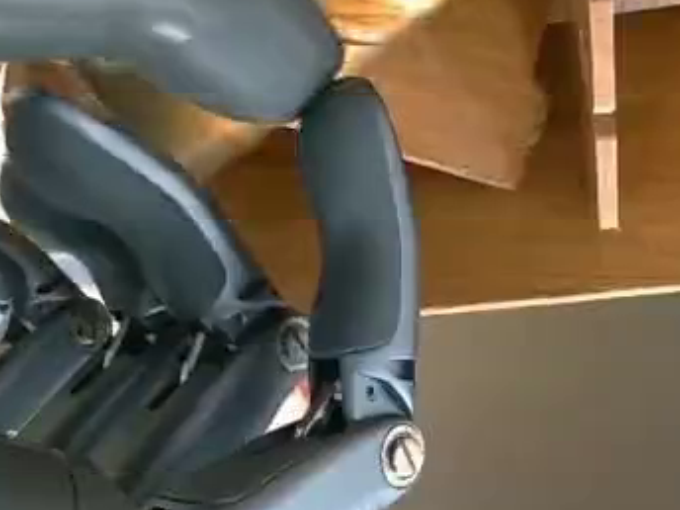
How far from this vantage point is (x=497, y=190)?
184mm

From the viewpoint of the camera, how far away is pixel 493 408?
0.973 feet

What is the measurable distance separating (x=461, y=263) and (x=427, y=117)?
1.22 inches

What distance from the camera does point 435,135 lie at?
0.578ft

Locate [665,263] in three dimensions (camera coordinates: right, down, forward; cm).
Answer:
(6.4, 0.2, 16.8)

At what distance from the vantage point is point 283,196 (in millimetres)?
194

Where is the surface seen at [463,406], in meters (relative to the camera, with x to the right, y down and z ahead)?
(0.044, 0.054, 0.300)

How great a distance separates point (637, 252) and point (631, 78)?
0.143 ft

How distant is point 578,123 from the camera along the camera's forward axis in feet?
0.615

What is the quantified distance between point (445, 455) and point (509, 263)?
131 millimetres

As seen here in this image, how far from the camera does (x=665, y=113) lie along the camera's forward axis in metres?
0.184

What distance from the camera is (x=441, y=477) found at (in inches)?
11.18

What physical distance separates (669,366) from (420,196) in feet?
0.497

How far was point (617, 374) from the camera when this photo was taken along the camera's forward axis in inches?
11.60

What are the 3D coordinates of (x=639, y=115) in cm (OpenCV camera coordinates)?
(6.5, -3.0, 18.5)

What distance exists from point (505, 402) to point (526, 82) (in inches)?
5.77

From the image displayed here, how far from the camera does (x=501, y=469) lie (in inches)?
11.08
